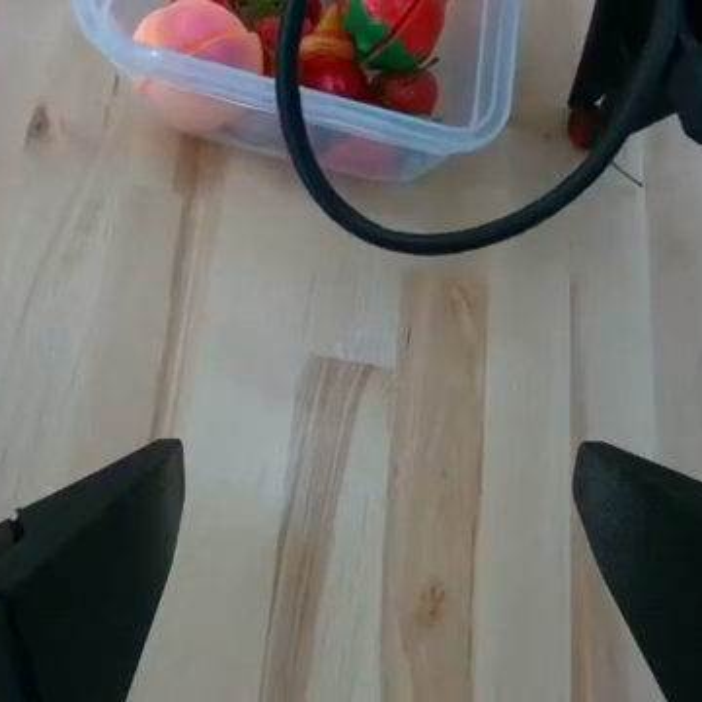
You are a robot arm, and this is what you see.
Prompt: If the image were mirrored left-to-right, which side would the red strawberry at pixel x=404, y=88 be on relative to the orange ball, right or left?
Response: left

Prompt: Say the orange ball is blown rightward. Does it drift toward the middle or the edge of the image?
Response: the middle

